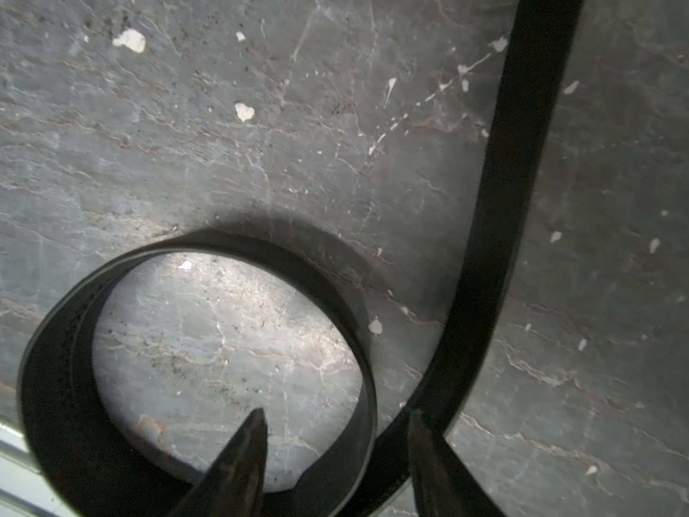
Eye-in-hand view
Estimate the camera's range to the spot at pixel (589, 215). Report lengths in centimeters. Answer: 14.0
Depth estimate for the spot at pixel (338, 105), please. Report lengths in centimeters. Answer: 12.7
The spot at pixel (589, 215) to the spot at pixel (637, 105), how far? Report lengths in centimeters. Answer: 4.7
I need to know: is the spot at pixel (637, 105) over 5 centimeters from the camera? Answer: yes
